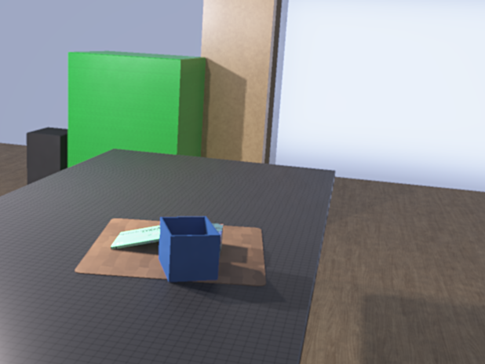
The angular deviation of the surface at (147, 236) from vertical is 76°.
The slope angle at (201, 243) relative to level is 90°.
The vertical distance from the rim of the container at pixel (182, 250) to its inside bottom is 73 millimetres.
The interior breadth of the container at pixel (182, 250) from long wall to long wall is 75 millimetres.
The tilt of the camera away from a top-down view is 77°.
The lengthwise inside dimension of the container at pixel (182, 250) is 97 millimetres.
